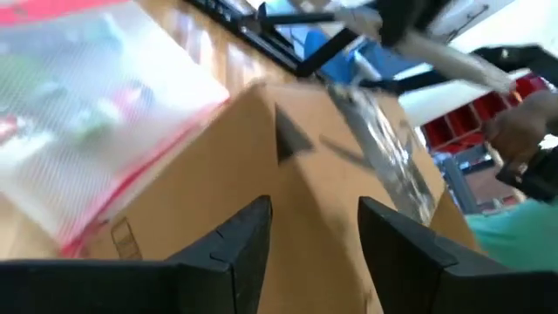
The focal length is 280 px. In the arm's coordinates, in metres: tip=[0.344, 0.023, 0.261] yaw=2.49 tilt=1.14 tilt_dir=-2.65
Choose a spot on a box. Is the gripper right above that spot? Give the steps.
Box: pixel (262, 153)
Spot straight below the gripper: (306, 209)
Offset right in the image ~ -0.016 m
Offset up in the image ~ 0.024 m
Image right, in the arm's axes = (cos(yaw), sin(yaw)) = (cos(2.49), sin(2.49)) = (-0.795, 0.606)
Image up, in the arm's axes = (-sin(yaw), cos(yaw)) = (-0.606, -0.795)
Move = offset right * image right + offset up * image up = -0.016 * (-0.795, 0.606) + 0.024 * (-0.606, -0.795) = (-0.002, -0.029) m
Target = tip + move = (0.344, 0.023) + (-0.002, -0.029) = (0.342, -0.006) m
Length of the move = sqrt((-0.002)**2 + (-0.029)**2) = 0.029 m
Lined up (within 0.02 m)? 0.029 >= 0.02, so no
